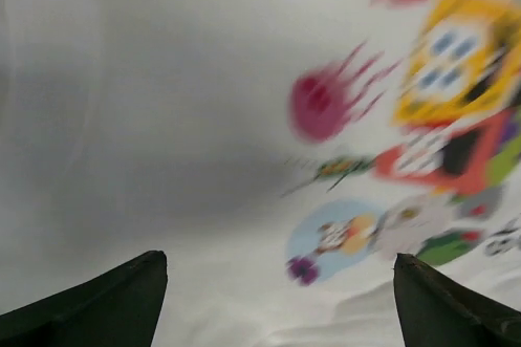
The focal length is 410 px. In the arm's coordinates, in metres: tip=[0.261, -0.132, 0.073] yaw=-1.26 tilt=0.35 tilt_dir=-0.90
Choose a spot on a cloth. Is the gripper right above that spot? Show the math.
Cloth: pixel (281, 124)
Where the gripper would land: (241, 166)
Gap right in the picture ≈ 0.020 m
Gap up in the picture ≈ 0.020 m
Picture right, in the arm's axes = (cos(yaw), sin(yaw)) = (cos(-1.26), sin(-1.26)) = (0.306, -0.952)
Picture up, in the arm's axes = (-sin(yaw), cos(yaw)) = (0.952, 0.306)
Move = gap right * picture right + gap up * picture up = 0.020 * (0.306, -0.952) + 0.020 * (0.952, 0.306) = (0.025, -0.013) m
New position = tip + move = (0.261, -0.132) + (0.025, -0.013) = (0.286, -0.145) m
Length of the move = sqrt(0.025^2 + (-0.013)^2) = 0.028 m
Lined up (within 0.02 m)? 0.028 >= 0.02, so no
